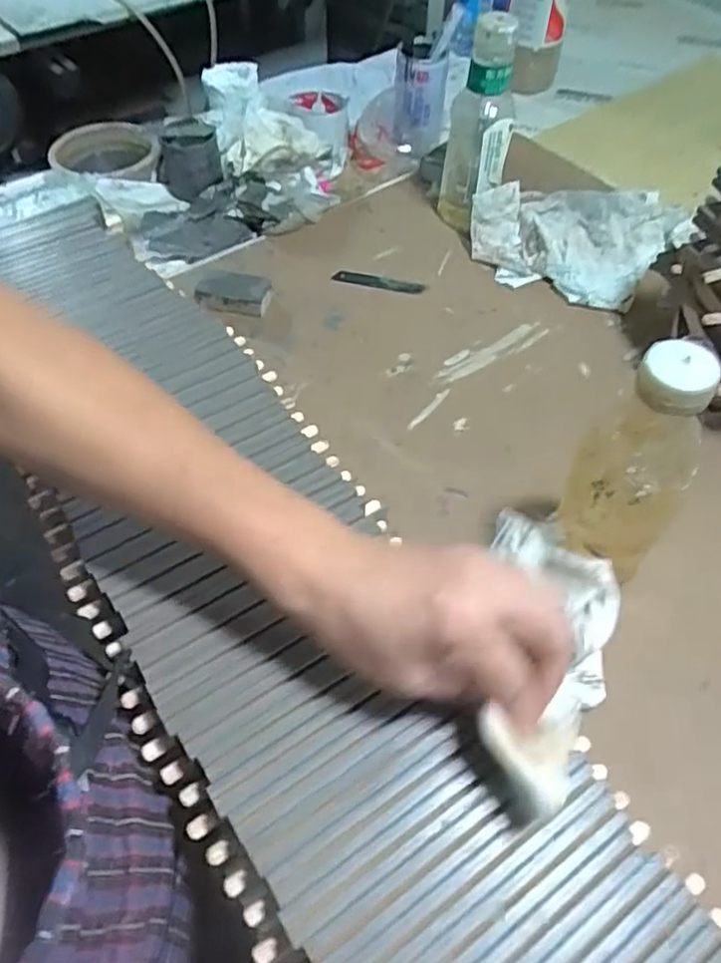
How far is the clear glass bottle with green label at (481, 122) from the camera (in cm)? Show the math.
Endpoints: (497, 11), (464, 233)
Physical span ≈ 23.0 cm
Span in pixels = √((497 − 464)² + (233 − 11)²) = 224 px
Focal length ≈ 680 px
Distance from the camera = focal length × physical span / span in pixels = 680 × 23.0 / 224 = 69.8 cm
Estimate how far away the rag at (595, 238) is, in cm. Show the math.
Endpoints: (471, 222), (690, 239)
Physical span ≈ 23.7 cm
Span in pixels = √((690 − 471)² + (239 − 222)²) = 220 px
Distance from the camera = focal length × physical span / span in pixels = 680 × 23.7 / 220 = 73.3 cm
